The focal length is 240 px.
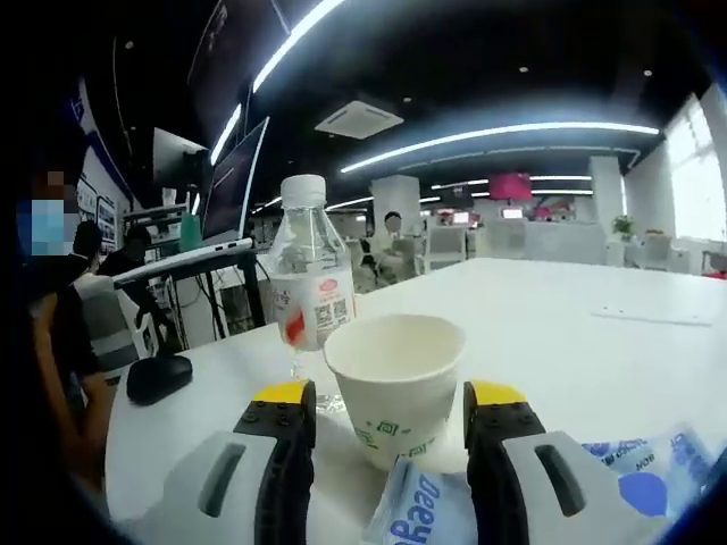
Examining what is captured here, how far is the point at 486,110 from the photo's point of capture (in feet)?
8.878

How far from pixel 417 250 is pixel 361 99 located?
83.91 inches

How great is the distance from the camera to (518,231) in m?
1.976

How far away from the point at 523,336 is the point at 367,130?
12.591 ft

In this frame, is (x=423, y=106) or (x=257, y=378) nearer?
(x=257, y=378)

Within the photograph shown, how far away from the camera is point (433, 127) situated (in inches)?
134.24

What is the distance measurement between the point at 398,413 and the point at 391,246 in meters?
2.923

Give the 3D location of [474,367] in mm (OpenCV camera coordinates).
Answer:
(89, 91, 222)

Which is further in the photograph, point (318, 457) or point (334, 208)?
point (334, 208)

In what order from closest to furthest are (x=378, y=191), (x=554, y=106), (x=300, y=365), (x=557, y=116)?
(x=300, y=365)
(x=554, y=106)
(x=557, y=116)
(x=378, y=191)

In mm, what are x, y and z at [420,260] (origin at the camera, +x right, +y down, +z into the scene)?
(397, -191, 2779)

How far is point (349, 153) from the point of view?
14.139 feet

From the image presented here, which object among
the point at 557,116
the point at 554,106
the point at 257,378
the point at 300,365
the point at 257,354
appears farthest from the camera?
the point at 557,116

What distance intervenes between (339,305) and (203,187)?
1.414 metres

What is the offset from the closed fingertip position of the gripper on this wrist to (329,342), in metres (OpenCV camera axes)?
(-0.039, -0.023, -0.013)

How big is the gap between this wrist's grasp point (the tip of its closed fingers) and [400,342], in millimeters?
20

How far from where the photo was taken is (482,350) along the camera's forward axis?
9.98 inches

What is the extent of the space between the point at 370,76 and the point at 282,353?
2.940m

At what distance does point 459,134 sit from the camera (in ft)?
11.502

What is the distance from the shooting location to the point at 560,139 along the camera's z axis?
322.1 cm

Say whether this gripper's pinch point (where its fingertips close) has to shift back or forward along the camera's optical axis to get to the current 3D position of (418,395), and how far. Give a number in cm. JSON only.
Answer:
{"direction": "back", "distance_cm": 4.1}

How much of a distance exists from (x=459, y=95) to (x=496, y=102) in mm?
581

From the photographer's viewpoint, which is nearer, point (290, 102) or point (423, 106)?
point (290, 102)

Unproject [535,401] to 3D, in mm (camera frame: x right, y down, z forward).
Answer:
(123, 103, 152)

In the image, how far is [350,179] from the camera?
4885mm

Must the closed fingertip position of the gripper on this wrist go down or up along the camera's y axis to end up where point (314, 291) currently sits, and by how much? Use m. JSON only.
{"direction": "up", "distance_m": 0.047}

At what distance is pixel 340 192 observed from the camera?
4941 mm
